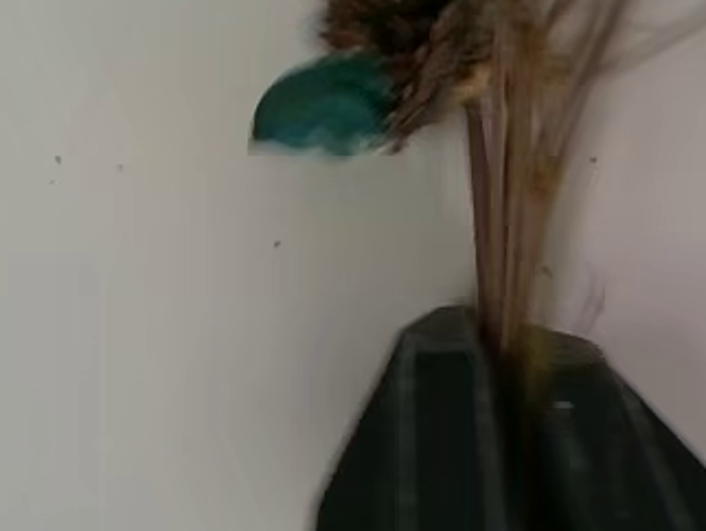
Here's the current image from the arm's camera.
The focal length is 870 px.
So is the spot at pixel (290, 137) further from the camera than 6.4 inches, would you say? nope
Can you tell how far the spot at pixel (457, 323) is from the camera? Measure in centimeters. 9.0 centimeters
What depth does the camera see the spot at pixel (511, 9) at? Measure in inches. 3.6 inches
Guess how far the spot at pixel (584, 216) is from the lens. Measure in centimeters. 10.8 centimeters
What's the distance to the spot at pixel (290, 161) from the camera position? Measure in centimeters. 11.4 centimeters
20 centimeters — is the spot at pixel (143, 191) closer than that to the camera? yep
